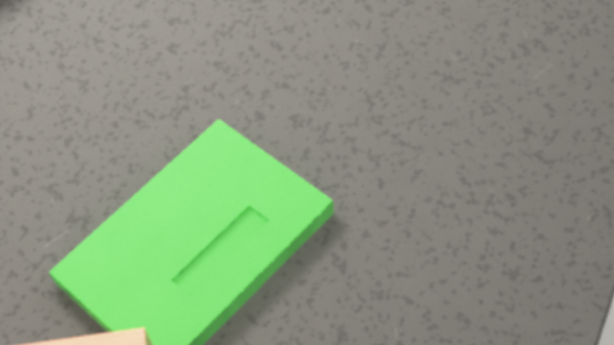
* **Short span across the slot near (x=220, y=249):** 0.6 inches
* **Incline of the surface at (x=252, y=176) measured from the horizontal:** 0 deg
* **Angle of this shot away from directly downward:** 34 deg
